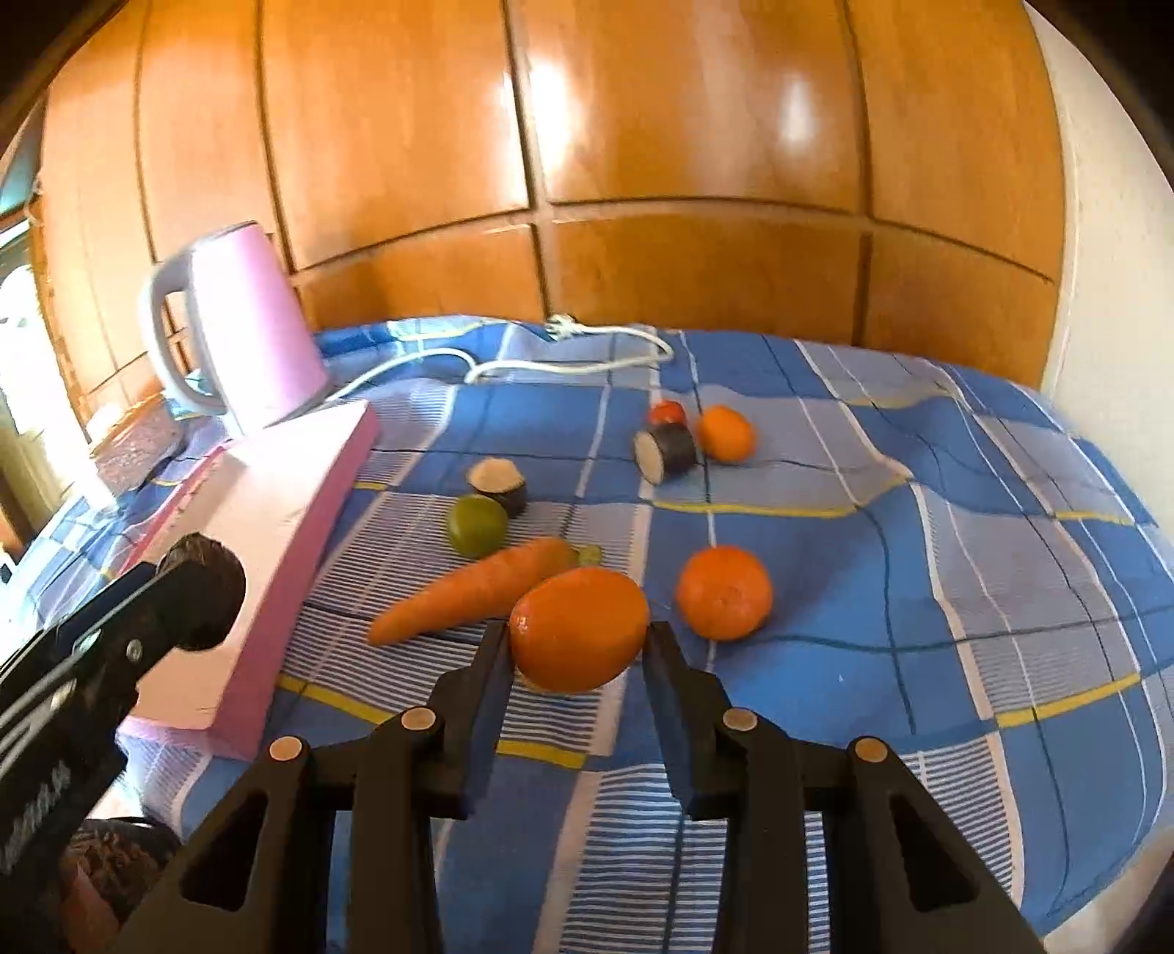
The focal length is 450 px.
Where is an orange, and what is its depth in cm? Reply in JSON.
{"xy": [577, 630], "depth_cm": 11.0}
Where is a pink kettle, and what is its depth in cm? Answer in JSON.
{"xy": [258, 359], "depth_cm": 36.4}
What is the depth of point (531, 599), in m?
0.117
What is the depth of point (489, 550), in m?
0.227
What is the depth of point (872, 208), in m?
0.350
